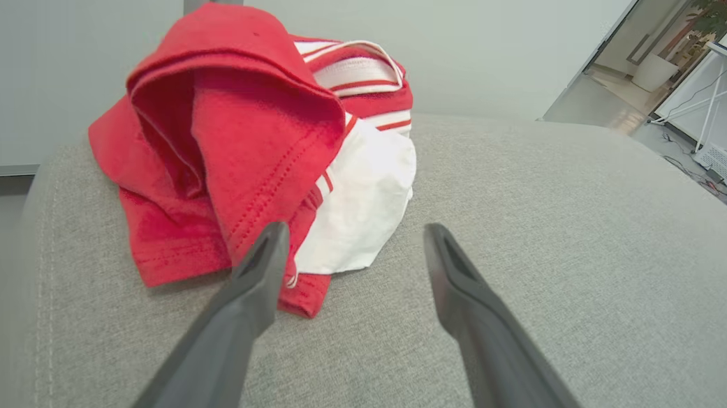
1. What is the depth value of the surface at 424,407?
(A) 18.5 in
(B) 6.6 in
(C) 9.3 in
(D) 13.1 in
B
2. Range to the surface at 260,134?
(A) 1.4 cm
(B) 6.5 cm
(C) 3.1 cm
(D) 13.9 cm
D
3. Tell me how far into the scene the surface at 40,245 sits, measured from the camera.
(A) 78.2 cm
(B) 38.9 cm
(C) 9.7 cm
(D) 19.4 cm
D
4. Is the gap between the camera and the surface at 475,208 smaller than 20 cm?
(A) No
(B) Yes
A
